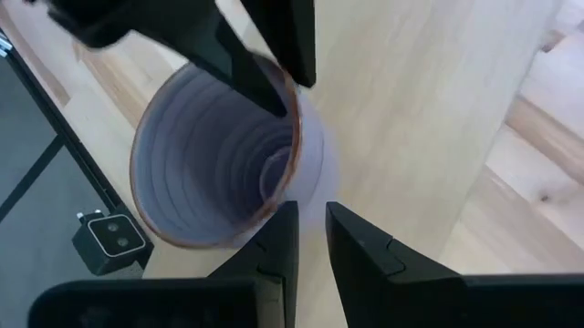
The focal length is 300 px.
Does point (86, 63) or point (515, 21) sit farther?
point (86, 63)

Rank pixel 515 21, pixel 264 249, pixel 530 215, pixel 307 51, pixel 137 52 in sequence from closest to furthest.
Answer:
pixel 264 249, pixel 307 51, pixel 515 21, pixel 530 215, pixel 137 52

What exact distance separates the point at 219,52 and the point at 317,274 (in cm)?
17.1

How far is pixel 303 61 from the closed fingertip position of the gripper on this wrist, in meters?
0.059

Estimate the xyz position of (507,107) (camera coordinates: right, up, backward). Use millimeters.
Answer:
(136, 35, -185)

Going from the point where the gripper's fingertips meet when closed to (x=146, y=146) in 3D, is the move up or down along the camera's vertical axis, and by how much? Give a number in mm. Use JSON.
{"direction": "up", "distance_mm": 26}

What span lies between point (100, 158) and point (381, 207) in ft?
1.012

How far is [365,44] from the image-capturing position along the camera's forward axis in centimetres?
21.3

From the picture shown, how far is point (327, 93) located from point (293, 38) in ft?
0.367

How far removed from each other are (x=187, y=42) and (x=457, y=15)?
19.3cm

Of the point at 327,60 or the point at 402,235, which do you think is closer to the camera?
the point at 402,235

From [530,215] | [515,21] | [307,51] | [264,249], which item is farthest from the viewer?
[530,215]

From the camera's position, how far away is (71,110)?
35.0 cm

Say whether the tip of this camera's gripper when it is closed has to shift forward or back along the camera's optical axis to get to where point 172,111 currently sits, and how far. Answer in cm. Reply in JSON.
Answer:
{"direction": "forward", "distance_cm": 3.1}

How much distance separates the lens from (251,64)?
0.101m

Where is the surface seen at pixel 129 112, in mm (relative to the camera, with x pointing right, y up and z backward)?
(-180, 56, -326)

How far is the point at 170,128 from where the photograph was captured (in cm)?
14.1

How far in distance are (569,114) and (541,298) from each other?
0.252m

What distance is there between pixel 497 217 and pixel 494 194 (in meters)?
0.017

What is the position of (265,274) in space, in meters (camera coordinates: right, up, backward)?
(-0.005, -0.022, -0.058)

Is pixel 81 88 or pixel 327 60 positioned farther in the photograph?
pixel 81 88

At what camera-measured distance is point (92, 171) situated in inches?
13.18

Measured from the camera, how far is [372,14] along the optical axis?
8.35 inches

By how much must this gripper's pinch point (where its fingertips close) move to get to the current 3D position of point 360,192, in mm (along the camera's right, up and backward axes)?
(37, -2, -98)

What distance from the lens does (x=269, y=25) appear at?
0.373 feet

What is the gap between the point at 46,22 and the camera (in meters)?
0.370

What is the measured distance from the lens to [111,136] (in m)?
0.330
